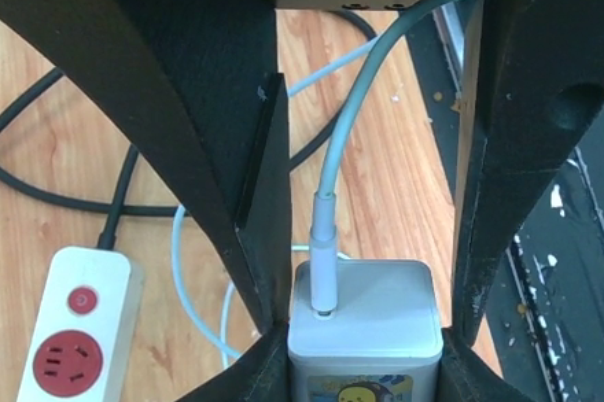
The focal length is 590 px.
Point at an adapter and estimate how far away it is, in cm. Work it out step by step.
Position in the image: (365, 350)
Endpoints: (290, 356), (439, 356)
Size in pixels = 439 - 290 = 149 px
Actual size ≈ 3.0 cm
Depth = focal length * actual size / size in pixels = 590 * 3.0 / 149 = 11.9 cm
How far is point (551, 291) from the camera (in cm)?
39.3
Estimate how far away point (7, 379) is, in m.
0.35
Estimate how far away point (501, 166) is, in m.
0.10
